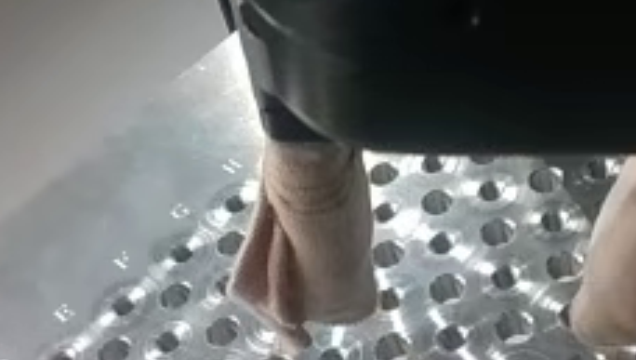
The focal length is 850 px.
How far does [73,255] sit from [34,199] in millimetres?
31

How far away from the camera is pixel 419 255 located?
208 mm

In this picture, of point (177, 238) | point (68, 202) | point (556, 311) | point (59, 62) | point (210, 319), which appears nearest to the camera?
point (556, 311)

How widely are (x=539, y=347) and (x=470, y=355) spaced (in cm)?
1.6

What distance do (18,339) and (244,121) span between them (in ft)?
0.286

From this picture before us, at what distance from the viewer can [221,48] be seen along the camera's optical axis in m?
0.292

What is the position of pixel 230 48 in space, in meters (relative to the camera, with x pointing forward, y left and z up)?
(0.291, 0.028, 0.043)

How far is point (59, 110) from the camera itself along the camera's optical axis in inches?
59.86

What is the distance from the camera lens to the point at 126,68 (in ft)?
5.060

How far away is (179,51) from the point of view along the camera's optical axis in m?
1.527

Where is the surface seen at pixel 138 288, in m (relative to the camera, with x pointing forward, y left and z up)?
(0.230, 0.047, -0.029)

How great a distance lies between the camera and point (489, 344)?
0.605 ft

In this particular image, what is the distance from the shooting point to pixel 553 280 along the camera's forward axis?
19.1cm

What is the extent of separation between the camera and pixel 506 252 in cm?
20.0

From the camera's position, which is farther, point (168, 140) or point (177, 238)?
point (168, 140)

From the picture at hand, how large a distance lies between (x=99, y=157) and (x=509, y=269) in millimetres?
137

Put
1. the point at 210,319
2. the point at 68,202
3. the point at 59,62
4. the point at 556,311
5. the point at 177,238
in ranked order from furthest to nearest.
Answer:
the point at 59,62, the point at 68,202, the point at 177,238, the point at 210,319, the point at 556,311

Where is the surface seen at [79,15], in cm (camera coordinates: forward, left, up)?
(171.7, 44.5, 30.9)

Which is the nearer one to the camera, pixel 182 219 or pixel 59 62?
pixel 182 219

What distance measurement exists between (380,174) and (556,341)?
0.239ft

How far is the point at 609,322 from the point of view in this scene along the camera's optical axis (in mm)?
147

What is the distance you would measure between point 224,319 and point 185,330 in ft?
0.033

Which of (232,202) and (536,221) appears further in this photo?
(232,202)
